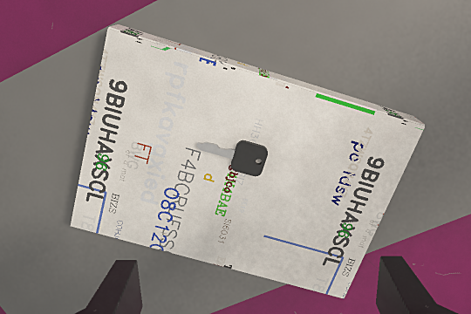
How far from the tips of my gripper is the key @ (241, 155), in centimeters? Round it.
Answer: 12cm
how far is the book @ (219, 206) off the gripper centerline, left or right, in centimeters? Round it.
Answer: 2cm left
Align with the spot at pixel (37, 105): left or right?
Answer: left
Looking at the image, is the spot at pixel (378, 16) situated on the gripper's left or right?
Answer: right
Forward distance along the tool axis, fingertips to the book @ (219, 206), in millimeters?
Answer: 128mm
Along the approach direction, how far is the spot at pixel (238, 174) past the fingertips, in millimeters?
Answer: 128mm
